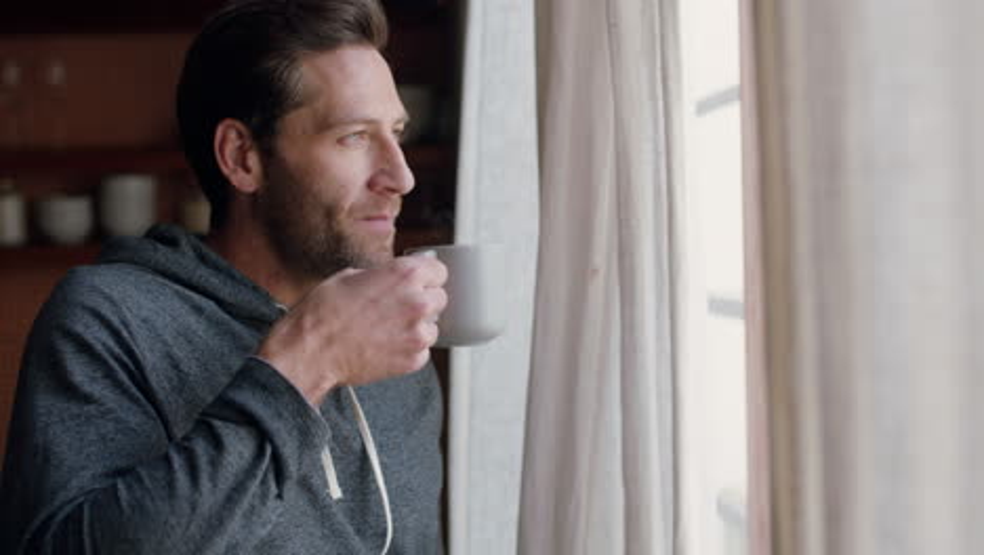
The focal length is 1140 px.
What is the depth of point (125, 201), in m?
2.719
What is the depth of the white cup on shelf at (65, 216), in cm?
270.7
